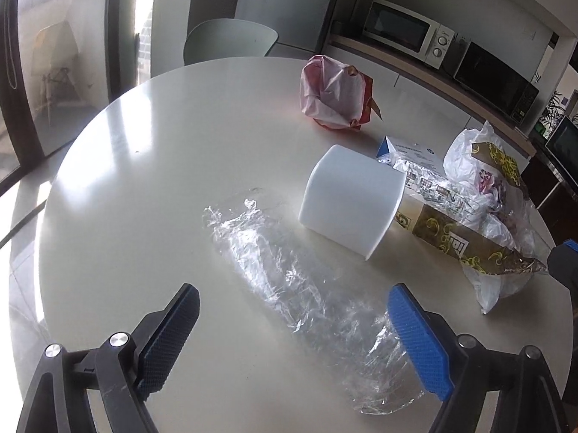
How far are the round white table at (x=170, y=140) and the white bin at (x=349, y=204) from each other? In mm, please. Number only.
189
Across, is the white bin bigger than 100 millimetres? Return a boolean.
false
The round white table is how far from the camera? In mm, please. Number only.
238
